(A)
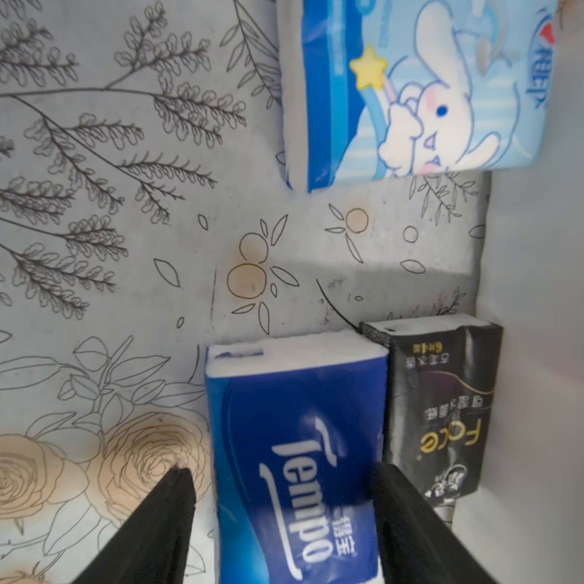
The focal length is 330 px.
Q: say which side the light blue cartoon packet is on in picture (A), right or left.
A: right
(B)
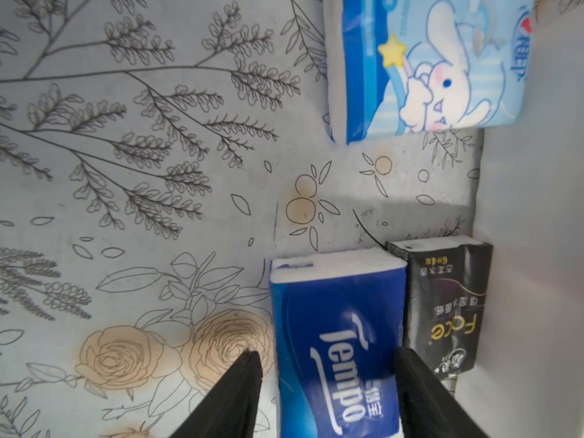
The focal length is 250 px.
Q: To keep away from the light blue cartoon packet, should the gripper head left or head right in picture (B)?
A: left
